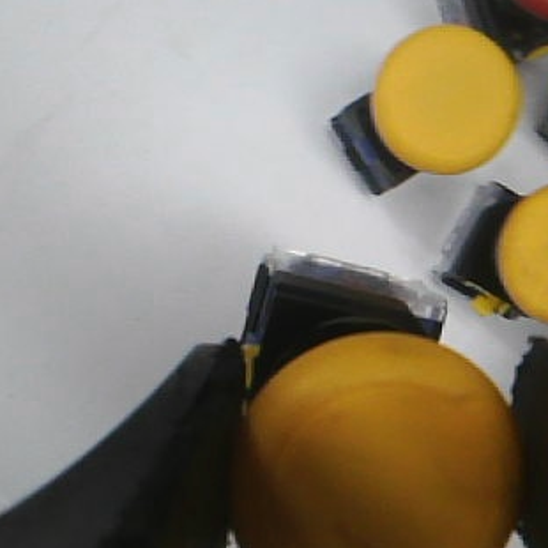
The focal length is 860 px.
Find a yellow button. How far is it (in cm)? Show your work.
Location: (377, 476)
Endpoints: (232, 479), (518, 479)
Size in the image = 518 - 232 = 286 px
True size ≈ 3.8 cm
Depth = focal length · true size / size in the image = 860 · 3.8 / 286 = 11.4 cm
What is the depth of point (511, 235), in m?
0.219
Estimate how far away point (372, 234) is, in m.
0.288
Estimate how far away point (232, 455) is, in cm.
11.6
